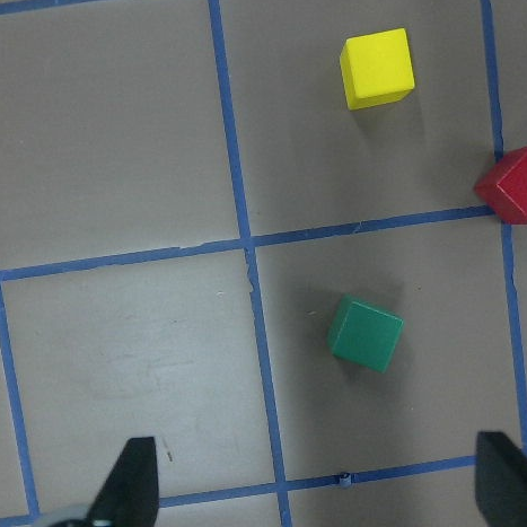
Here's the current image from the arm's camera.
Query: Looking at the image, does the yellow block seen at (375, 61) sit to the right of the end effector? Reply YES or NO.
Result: YES
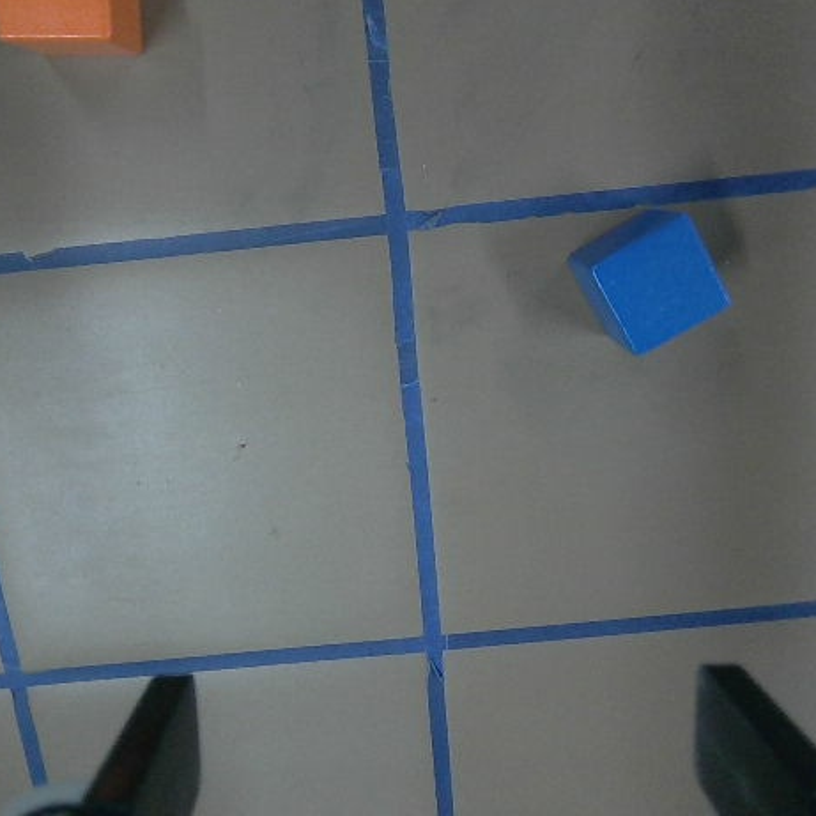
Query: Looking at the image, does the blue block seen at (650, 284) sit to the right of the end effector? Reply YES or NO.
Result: YES
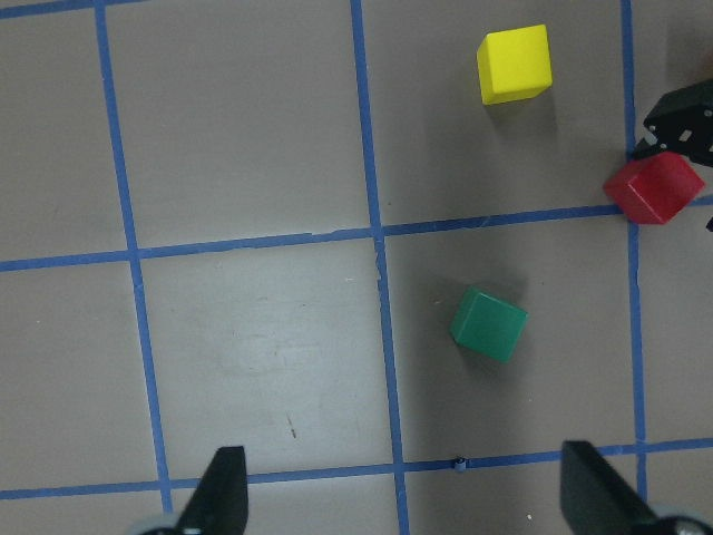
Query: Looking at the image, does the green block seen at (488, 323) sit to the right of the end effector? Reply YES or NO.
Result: YES
